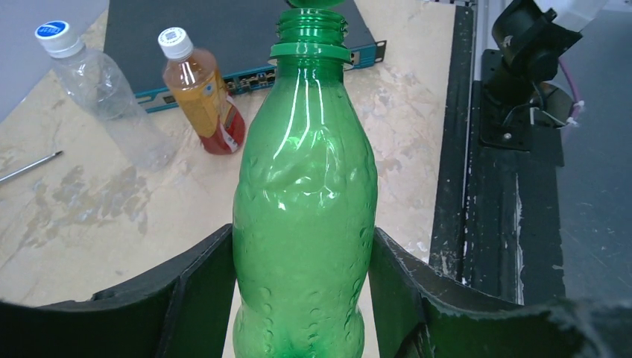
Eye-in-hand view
(1) Of the green bottle @ (305, 195) or the white cap @ (62, 44), which one would someone be wrong to call the one on the right in this photo?
Solution: The white cap.
(2) Suppose the frame were flipped horizontally; would the white cap @ (62, 44) then be rightward of the green bottle @ (305, 195)?
Solution: Yes.
